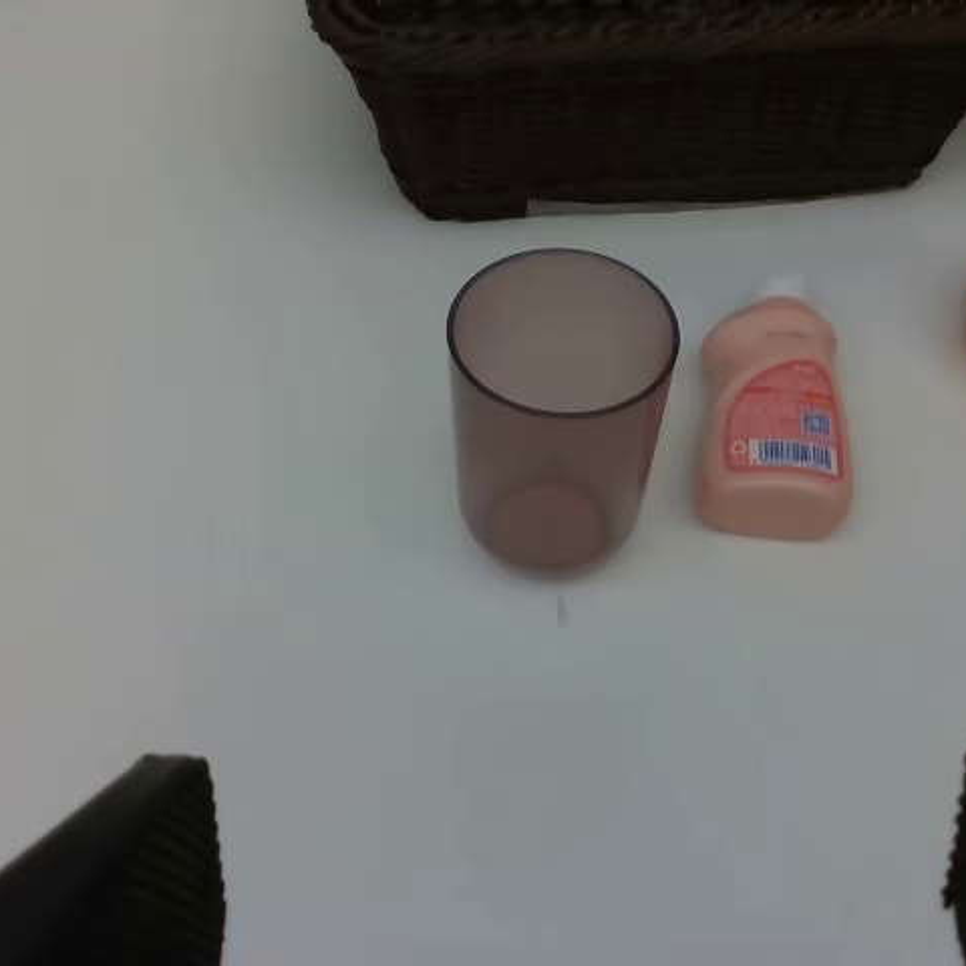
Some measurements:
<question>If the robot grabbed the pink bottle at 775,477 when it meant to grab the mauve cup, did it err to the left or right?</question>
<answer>right</answer>
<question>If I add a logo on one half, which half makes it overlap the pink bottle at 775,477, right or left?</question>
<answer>right</answer>
